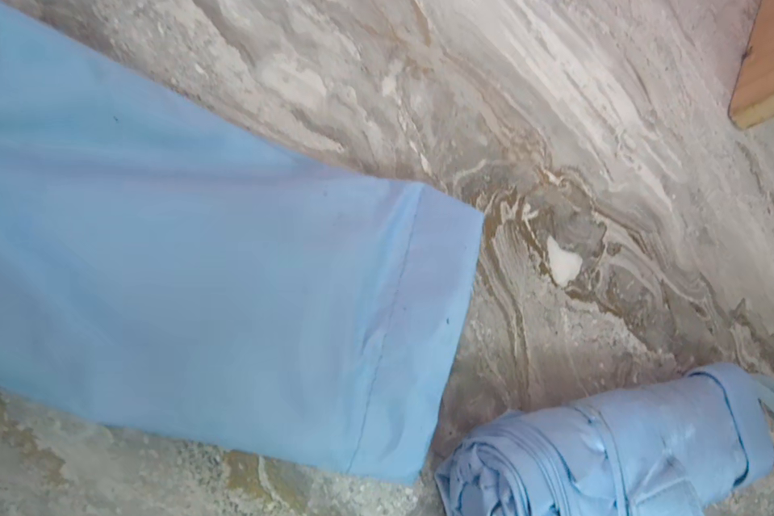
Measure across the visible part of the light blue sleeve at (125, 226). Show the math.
True span ≈ 8.7 cm
Edge pixels: (48, 404), (182, 97)
Apparent span = sqrt((182 - 48)^2 + (404 - 97)^2) = 335 px
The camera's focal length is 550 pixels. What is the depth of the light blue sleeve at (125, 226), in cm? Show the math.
Depth = focal length * true span / apparent span = 550 * 8.7 / 335 = 14.3 cm
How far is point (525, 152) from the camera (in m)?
0.242
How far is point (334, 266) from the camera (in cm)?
17.1
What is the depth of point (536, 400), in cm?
22.8
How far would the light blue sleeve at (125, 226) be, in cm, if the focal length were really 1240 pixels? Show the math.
Depth = focal length * true span / apparent span = 1240 * 8.7 / 335 = 32.2 cm
